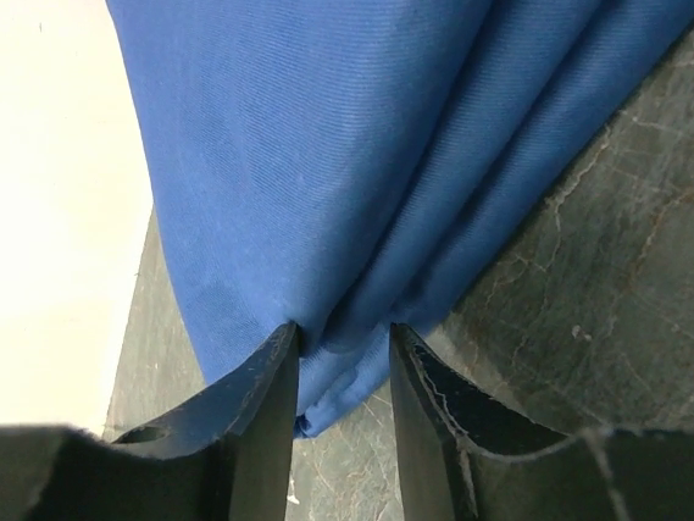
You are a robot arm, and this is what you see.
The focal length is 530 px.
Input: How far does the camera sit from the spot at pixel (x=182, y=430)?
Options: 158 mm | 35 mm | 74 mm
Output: 74 mm
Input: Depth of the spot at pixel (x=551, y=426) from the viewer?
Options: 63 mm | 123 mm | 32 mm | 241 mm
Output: 123 mm
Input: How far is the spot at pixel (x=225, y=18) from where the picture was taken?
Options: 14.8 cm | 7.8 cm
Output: 14.8 cm
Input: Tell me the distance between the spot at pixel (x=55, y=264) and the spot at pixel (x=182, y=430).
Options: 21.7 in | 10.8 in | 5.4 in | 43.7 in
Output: 21.7 in
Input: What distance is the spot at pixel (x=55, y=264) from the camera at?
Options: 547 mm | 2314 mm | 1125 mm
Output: 547 mm
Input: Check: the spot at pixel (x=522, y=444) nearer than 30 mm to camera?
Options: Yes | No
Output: No
